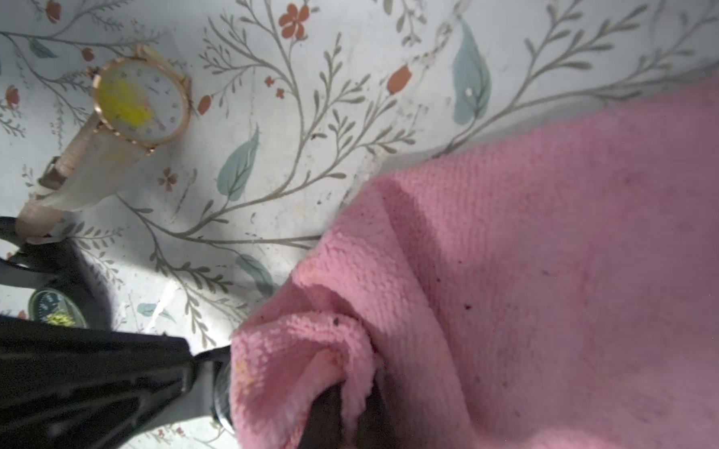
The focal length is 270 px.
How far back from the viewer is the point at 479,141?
0.09 m

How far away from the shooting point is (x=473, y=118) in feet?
0.31

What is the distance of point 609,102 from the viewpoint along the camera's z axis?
0.280 feet

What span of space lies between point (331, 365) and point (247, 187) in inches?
3.11

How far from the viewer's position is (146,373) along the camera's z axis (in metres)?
0.08

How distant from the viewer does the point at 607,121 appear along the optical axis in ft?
0.26

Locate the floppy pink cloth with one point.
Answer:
(564, 237)

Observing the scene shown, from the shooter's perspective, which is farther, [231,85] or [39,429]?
[231,85]

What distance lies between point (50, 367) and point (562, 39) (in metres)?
0.17

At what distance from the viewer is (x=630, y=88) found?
0.08 metres

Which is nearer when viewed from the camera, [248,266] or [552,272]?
[552,272]

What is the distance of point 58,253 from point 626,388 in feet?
0.80

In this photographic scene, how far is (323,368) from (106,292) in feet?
0.47

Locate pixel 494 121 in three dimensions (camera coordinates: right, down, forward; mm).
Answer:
(45, -32, 93)

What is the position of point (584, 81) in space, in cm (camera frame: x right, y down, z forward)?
(7.0, -4.1, 8.6)

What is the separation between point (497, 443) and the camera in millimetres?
91

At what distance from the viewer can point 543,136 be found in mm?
83
